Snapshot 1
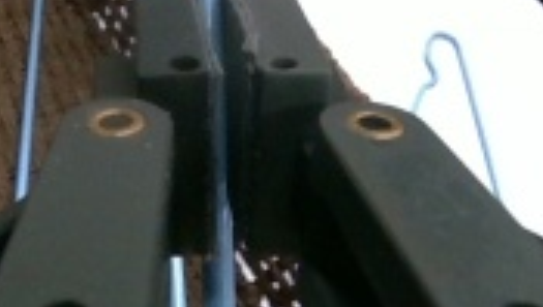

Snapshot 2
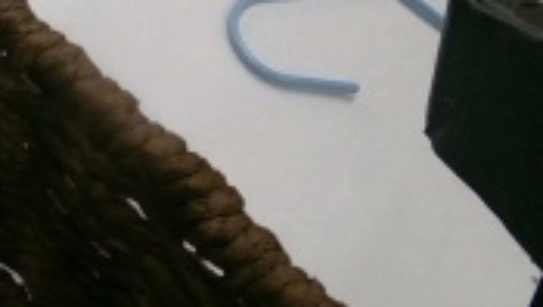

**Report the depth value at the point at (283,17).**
300 mm

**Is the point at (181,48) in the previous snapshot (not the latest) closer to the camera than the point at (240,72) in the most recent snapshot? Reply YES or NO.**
YES

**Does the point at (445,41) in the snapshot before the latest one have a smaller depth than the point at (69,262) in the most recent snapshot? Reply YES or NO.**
NO

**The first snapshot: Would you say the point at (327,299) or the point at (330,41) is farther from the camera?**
The point at (330,41)

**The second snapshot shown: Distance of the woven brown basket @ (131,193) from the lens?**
114 mm

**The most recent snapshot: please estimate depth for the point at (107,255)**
136 mm

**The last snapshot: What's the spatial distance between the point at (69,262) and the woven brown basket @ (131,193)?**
49 mm

